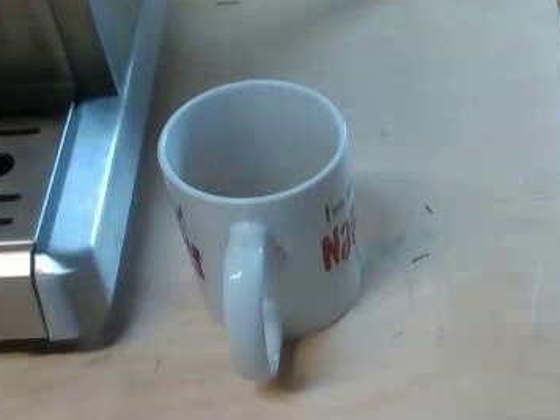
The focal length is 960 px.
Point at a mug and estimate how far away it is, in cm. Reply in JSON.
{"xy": [257, 203], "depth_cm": 39.8}
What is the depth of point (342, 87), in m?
0.599
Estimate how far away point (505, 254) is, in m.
0.508
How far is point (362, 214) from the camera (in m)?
0.527
